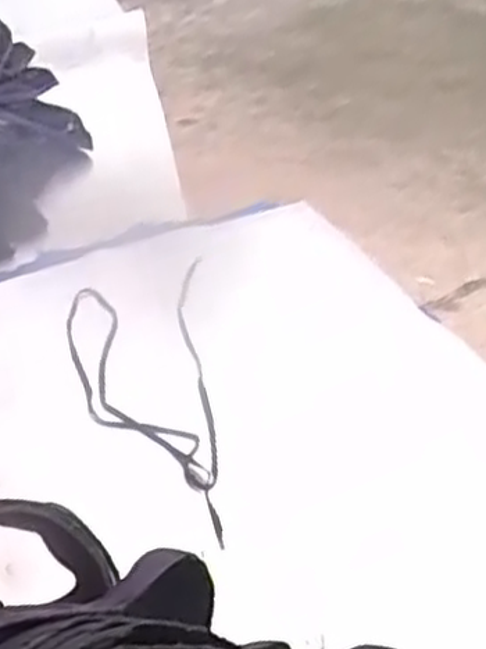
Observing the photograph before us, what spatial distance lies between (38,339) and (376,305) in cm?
46.2

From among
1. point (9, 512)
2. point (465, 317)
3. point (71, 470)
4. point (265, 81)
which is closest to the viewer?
point (9, 512)

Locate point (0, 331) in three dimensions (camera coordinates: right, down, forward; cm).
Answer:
(-33.0, 1.0, 123.2)

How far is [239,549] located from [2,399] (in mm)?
384

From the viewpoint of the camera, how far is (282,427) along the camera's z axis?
1099 mm

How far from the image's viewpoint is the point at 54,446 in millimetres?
1078

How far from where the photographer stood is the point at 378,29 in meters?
2.016

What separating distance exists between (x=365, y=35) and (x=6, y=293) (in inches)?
41.39

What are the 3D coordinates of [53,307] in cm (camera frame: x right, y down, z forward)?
(-26.4, -2.3, 126.8)

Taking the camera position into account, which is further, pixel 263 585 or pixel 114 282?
pixel 114 282

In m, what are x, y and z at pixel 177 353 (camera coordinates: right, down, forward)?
(-0.087, 0.039, 1.200)

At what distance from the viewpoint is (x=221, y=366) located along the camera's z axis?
119.7 centimetres

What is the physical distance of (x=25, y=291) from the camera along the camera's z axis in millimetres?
1313

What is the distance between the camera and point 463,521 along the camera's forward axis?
0.970 metres

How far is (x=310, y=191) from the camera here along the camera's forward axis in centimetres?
149.4

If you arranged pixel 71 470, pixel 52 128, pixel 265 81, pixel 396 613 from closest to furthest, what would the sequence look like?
1. pixel 396 613
2. pixel 71 470
3. pixel 52 128
4. pixel 265 81

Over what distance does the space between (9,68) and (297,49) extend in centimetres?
67.1

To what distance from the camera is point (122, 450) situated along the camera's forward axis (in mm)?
1054

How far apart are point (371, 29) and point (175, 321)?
1028 millimetres

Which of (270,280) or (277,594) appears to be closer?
(277,594)

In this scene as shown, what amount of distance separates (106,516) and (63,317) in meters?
0.363

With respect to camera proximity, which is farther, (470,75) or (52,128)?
(470,75)

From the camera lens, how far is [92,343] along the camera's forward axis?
121.2cm
